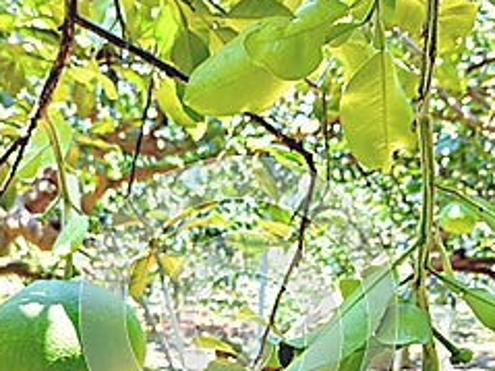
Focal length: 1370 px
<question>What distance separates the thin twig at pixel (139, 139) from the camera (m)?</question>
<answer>1.236 metres</answer>
